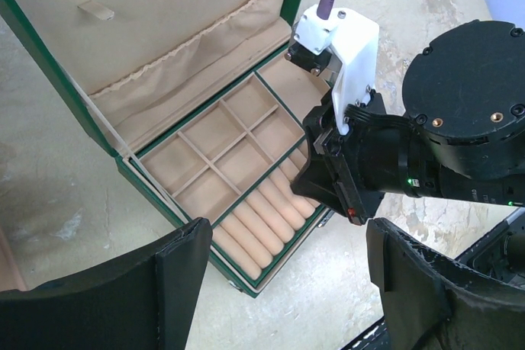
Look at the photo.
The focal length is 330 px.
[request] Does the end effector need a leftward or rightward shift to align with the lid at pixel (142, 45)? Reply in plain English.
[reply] The lid at pixel (142, 45) lies to the gripper's left.
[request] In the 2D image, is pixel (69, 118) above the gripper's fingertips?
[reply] Yes.
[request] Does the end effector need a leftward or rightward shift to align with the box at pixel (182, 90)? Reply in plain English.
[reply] The box at pixel (182, 90) lies to the gripper's left.
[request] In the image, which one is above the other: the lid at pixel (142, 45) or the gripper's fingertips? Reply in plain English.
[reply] In the image, the lid at pixel (142, 45) is above the gripper's fingertips.
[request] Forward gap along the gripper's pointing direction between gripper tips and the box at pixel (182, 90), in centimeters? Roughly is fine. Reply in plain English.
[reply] Measured along the approach axis, the fingertips are short of the box at pixel (182, 90) by 17 cm.
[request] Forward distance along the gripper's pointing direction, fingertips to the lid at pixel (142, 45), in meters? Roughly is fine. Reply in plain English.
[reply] The fingertips would draw level with the lid at pixel (142, 45) after a forward move of 0.13 m.
